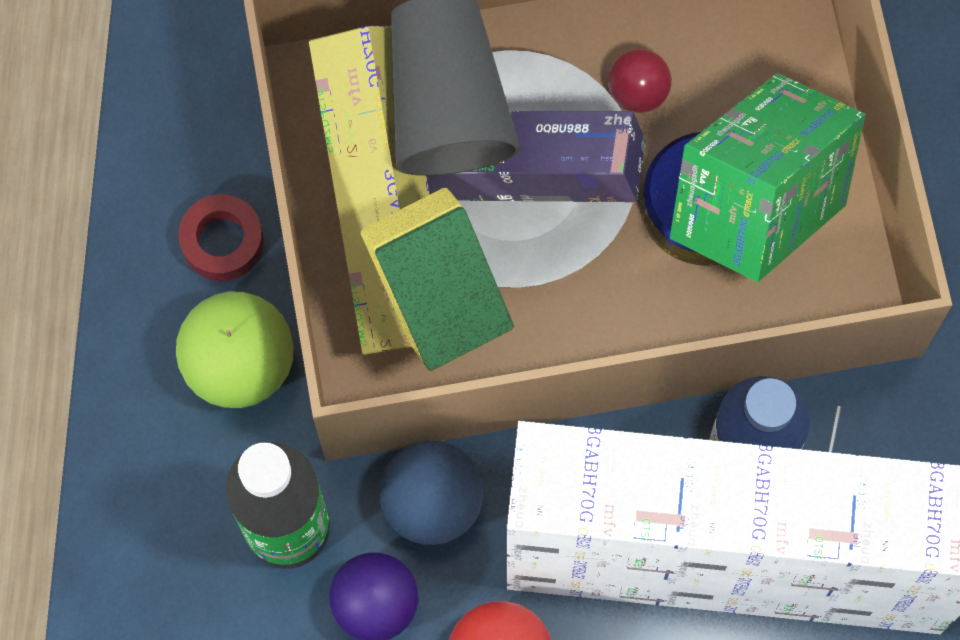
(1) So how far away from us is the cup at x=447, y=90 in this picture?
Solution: Approximately 1.6 meters.
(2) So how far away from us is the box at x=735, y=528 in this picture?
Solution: Approximately 1.5 meters.
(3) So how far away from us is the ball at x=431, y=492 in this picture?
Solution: Approximately 1.6 meters.
